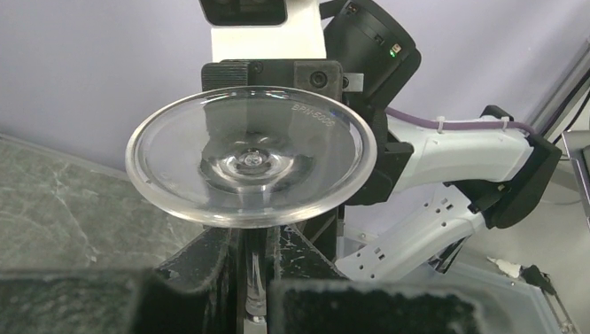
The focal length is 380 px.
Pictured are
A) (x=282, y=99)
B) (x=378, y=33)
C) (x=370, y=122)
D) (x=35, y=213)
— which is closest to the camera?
(x=282, y=99)

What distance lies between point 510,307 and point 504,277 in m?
0.073

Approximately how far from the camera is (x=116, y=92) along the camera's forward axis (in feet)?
2.337

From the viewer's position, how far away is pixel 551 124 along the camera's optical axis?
0.609 m

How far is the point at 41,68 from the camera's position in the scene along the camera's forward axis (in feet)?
2.307

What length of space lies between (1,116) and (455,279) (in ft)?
3.317

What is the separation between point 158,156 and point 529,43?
0.639m

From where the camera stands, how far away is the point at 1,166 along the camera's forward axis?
27.13 inches

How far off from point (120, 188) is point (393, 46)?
0.645 meters

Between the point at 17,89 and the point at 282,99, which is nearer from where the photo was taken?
the point at 282,99

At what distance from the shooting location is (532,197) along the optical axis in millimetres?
449

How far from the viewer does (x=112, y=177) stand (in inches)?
29.60

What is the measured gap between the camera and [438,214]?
1.566ft

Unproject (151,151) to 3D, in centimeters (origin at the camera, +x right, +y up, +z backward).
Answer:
(-4.1, 0.5, -10.6)

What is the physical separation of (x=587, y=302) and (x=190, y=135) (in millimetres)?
1091

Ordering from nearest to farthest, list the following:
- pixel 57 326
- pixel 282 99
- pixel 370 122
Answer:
1. pixel 57 326
2. pixel 282 99
3. pixel 370 122

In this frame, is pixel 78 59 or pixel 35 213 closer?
pixel 35 213

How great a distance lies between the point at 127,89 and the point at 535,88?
70.5 centimetres

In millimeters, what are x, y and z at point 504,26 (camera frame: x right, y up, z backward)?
(309, 208, -570)

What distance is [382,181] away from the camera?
0.305 m

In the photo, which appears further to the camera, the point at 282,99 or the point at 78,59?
the point at 78,59

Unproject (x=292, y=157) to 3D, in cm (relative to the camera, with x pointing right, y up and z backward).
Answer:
(-0.1, 0.3, -11.4)

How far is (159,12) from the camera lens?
0.620m
